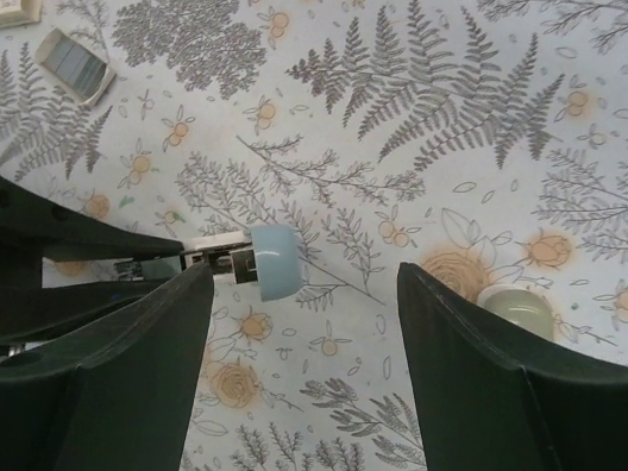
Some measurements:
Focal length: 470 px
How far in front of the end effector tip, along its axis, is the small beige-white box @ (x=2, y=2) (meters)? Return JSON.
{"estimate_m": 0.247}
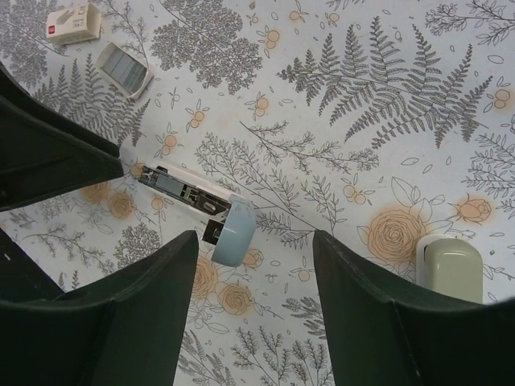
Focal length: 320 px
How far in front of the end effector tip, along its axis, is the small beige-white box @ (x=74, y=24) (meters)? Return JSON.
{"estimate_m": 0.255}
